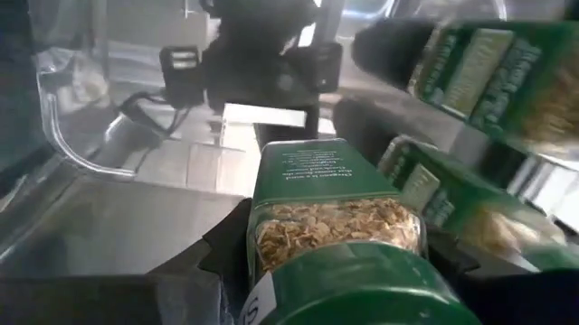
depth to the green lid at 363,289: 1.9 in
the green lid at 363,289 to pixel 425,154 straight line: 4.6 in
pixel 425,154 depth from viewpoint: 5.8 in
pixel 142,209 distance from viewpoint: 6.8 in
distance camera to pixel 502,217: 4.3 in
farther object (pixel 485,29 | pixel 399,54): pixel 399,54
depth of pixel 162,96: 5.9 in
